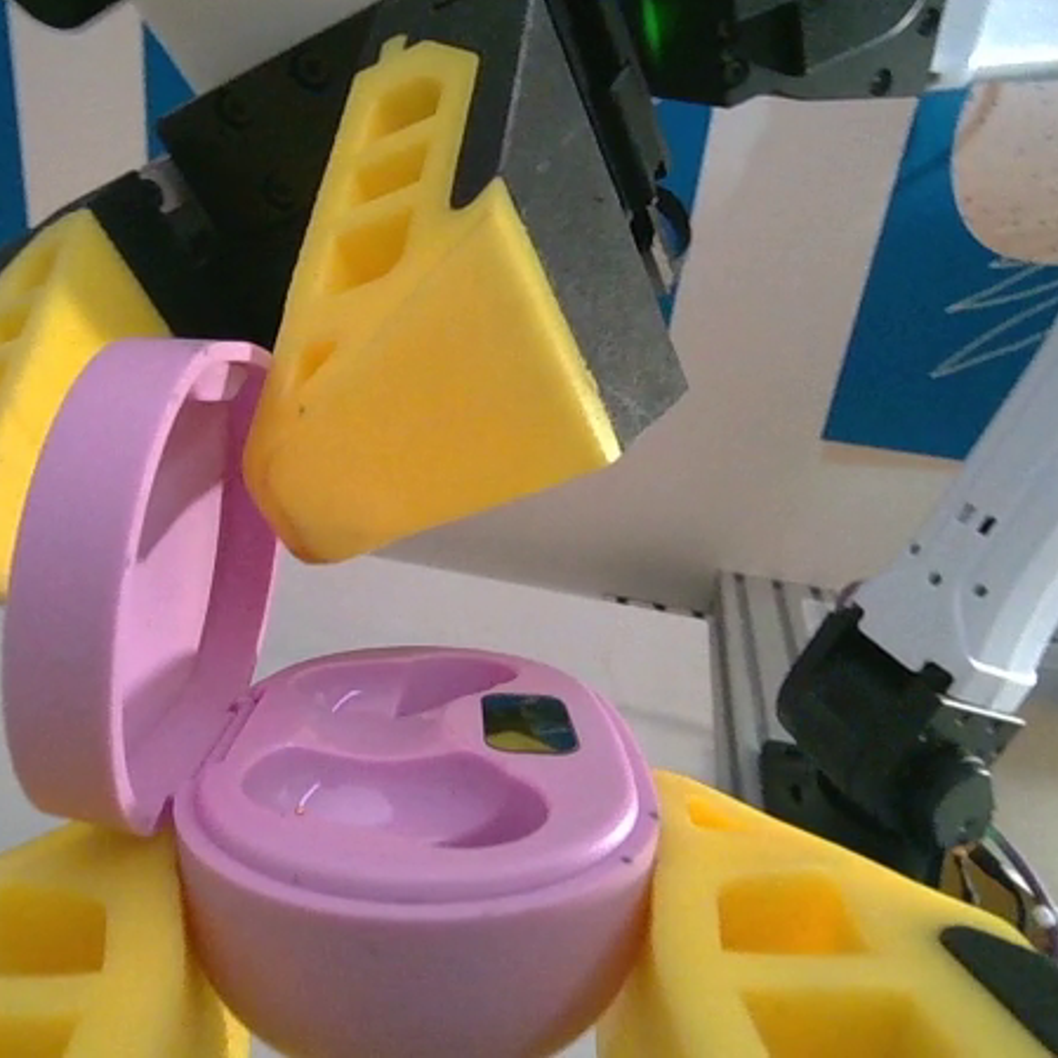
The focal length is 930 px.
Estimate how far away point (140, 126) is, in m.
0.71
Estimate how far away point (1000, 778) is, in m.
0.56
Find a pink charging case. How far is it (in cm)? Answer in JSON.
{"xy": [479, 792], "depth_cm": 7.3}
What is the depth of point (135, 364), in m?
0.08
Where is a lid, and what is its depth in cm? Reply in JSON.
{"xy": [86, 668], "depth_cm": 6.8}
